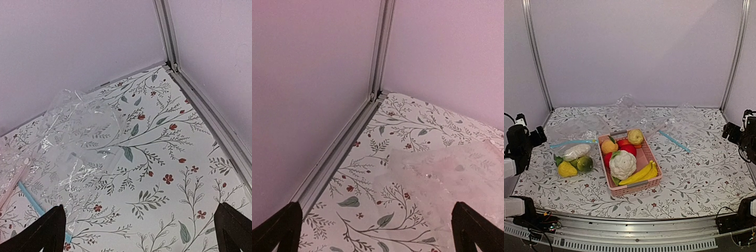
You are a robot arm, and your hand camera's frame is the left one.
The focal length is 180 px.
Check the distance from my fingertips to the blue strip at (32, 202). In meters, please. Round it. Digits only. 0.33
